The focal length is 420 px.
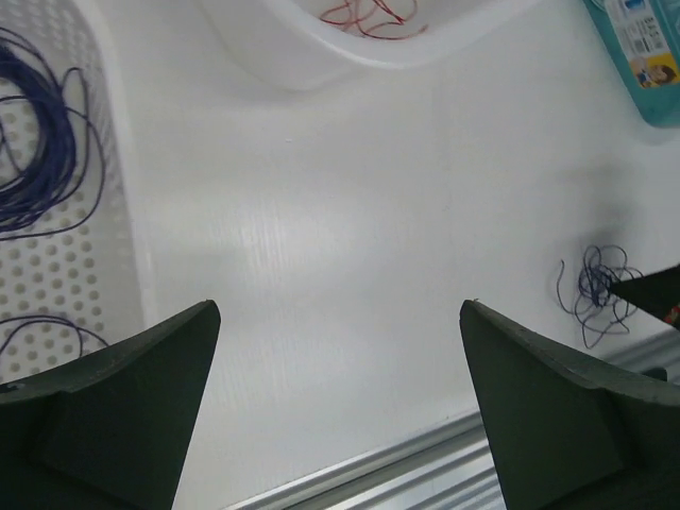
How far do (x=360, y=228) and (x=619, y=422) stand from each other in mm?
337

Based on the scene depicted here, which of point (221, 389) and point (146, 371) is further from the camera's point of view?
point (221, 389)

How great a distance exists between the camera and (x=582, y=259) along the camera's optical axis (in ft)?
1.743

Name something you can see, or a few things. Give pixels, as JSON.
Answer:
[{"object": "perforated white tray", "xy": [118, 191]}]

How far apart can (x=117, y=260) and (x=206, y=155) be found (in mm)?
105

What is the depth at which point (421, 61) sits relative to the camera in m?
0.240

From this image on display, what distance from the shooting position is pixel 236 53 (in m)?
0.329

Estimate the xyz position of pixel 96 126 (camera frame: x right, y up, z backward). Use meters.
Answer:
(-0.170, 0.093, -0.284)

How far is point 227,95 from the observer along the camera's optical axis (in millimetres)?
336

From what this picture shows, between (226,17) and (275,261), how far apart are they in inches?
7.32

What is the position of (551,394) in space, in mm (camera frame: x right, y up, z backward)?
(43, -27, -85)

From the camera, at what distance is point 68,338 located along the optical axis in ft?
0.973

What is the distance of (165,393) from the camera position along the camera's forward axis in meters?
0.105

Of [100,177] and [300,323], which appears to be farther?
[300,323]

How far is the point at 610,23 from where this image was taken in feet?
1.607

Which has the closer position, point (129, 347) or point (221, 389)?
point (129, 347)

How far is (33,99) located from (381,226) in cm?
28.5

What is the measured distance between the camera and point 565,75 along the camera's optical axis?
496 mm
